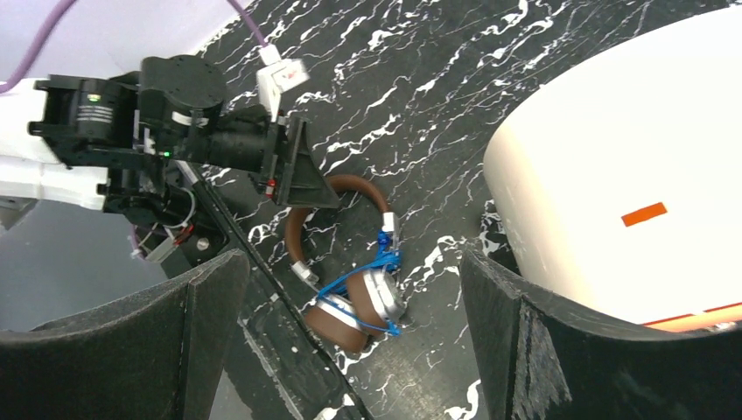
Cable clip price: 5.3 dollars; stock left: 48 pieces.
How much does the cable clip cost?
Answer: The cable clip costs 5.3 dollars.
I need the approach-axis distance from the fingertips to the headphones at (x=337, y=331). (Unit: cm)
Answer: The forward distance from the fingertips along the tool axis to the headphones at (x=337, y=331) is 8.5 cm.
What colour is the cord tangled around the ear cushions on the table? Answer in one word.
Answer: Blue
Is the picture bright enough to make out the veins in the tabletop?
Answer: Yes, the lighting is bright enough that the pale veins stand out clearly against the dark surface.
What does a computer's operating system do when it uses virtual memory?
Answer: It uses part of the storage drive as an extension of RAM, so programs can use more memory than is physically installed.
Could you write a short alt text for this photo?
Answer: A black robotic gripper hovers over a pair of brown headphones on a dark marbled surface, beside a large white object.
